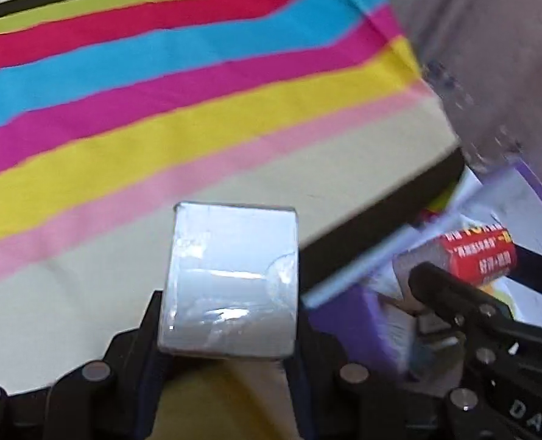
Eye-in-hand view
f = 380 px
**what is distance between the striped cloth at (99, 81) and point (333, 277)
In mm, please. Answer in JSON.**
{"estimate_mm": 212}

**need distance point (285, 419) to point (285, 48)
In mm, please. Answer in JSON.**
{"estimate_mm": 315}

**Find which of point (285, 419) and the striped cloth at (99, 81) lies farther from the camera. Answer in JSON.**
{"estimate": "striped cloth at (99, 81)"}

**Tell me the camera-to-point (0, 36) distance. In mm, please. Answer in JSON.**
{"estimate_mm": 243}

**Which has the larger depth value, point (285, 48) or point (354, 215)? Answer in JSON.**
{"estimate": "point (285, 48)"}

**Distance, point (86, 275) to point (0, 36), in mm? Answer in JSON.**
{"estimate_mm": 255}

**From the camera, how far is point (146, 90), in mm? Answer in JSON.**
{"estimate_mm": 250}

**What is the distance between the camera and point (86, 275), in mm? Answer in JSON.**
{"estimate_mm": 169}

